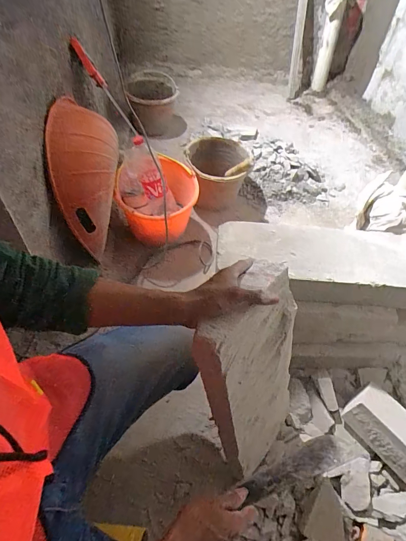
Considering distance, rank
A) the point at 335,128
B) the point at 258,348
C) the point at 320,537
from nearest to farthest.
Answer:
the point at 258,348 → the point at 320,537 → the point at 335,128

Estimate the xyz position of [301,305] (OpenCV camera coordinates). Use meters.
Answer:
(0.234, 0.083, 0.783)

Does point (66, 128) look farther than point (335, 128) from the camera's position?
No

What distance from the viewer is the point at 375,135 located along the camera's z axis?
1769mm

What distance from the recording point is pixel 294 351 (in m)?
0.881

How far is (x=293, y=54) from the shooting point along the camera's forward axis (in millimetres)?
2041

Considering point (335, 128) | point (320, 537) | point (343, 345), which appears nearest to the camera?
point (320, 537)

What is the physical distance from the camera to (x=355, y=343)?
866 millimetres

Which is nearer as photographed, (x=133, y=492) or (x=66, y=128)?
(x=133, y=492)

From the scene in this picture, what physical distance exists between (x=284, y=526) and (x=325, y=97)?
2.176 metres

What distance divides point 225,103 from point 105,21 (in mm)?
793

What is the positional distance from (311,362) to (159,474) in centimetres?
47.0

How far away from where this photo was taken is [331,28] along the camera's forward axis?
6.045ft

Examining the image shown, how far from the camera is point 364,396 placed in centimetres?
78.7

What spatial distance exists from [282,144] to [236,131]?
24.2 centimetres

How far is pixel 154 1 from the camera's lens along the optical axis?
187.9cm

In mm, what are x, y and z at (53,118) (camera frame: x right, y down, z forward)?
(-374, -381, 827)

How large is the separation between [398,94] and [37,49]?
5.214 feet

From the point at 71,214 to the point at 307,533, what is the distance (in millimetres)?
924

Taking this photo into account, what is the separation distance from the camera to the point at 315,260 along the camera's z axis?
2.606ft

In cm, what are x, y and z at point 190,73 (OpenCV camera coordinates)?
(-8.0, -124.3, 208.2)

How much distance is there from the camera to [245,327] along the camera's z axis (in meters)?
0.481

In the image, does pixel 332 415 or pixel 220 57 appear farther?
pixel 220 57
